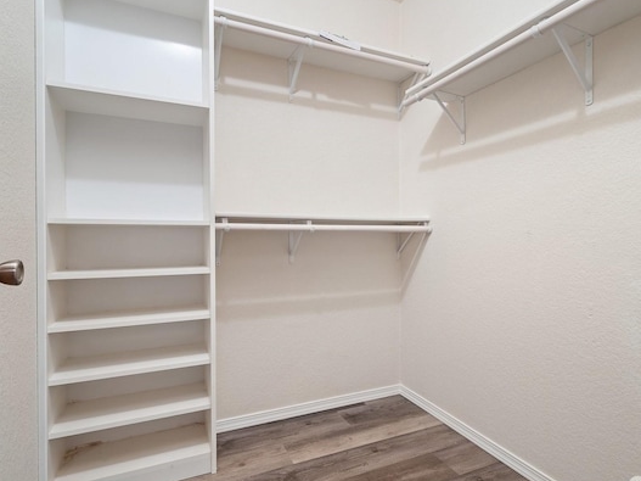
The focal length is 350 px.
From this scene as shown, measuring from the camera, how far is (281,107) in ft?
6.90

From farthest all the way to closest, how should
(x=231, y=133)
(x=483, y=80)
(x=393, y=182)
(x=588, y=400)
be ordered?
1. (x=393, y=182)
2. (x=231, y=133)
3. (x=483, y=80)
4. (x=588, y=400)

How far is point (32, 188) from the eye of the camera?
1.35 m

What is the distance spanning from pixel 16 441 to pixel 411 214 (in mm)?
2160

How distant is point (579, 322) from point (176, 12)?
7.77 ft

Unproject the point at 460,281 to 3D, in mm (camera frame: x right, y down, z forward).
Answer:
(786, 232, 1913)

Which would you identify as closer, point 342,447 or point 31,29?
point 31,29

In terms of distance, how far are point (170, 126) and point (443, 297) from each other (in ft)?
5.85

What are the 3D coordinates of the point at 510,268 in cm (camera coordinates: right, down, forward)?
(91, 13, 163)

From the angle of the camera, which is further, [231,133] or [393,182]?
[393,182]

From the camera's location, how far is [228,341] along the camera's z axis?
1972mm

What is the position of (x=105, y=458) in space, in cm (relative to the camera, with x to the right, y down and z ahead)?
(-97, 98, 158)

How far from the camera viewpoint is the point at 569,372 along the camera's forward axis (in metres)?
1.39

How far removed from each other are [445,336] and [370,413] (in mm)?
669

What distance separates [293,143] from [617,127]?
5.05 feet

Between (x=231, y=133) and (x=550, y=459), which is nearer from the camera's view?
(x=550, y=459)

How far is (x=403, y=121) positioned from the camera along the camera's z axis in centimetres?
237

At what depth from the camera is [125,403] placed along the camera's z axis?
1639 millimetres

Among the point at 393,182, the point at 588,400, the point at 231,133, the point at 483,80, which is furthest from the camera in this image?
the point at 393,182

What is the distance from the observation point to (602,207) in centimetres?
128

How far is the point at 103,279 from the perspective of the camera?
1.73 m

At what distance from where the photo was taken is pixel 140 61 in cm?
180

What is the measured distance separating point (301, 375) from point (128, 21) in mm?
2130
